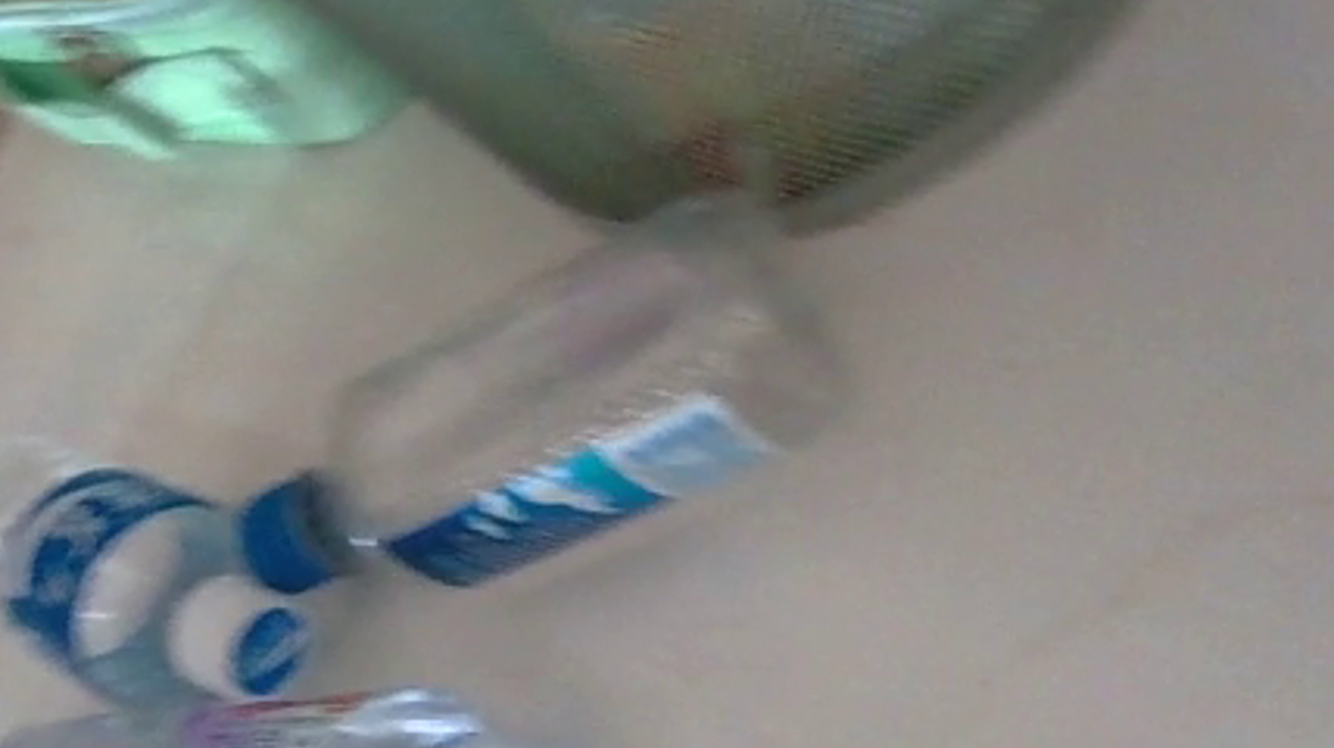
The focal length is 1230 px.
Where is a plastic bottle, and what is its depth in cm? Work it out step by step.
Pixel: (113, 568)
Edges: (69, 673), (164, 484)
Size in the image = sqrt((164 - 69)^2 + (673 - 484)^2) = 212 px
Physical size: about 5.9 cm
Depth = focal length * physical size / size in the image = 1230 * 5.9 / 212 = 34.2 cm
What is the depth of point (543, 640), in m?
0.313
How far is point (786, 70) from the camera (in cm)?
26.1
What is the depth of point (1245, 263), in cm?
24.8
